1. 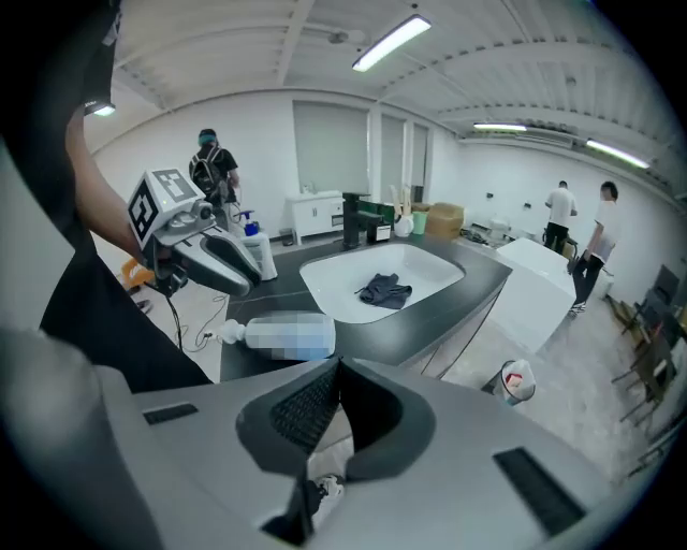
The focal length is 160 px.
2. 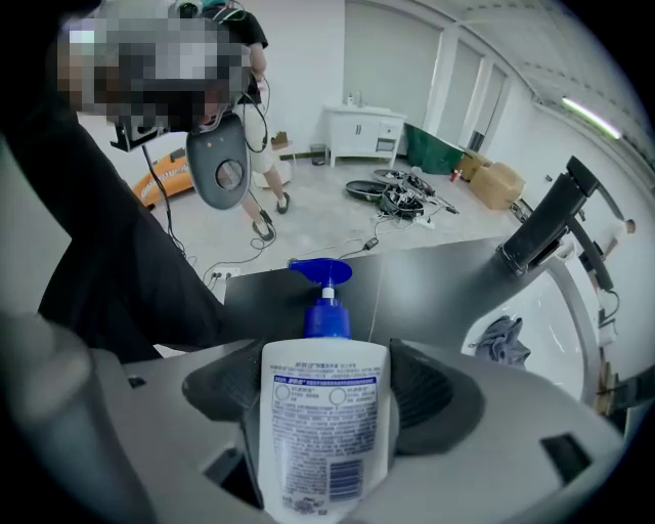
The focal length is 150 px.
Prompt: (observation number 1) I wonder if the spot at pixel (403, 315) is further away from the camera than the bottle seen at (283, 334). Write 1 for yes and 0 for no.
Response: 1

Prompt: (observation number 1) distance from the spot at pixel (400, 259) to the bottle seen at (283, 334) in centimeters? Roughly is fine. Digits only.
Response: 53

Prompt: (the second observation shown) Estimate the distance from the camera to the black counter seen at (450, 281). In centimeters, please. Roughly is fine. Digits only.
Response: 14

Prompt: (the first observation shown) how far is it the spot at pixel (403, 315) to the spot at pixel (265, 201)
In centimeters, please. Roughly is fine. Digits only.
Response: 295

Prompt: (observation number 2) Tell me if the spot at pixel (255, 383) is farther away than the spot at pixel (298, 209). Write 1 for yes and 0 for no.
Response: 0

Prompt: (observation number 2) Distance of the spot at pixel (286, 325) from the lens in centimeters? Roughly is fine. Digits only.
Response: 12

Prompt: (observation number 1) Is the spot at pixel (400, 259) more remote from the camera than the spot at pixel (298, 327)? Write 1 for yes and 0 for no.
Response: 1

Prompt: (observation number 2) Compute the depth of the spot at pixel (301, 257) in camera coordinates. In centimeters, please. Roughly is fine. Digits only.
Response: 110

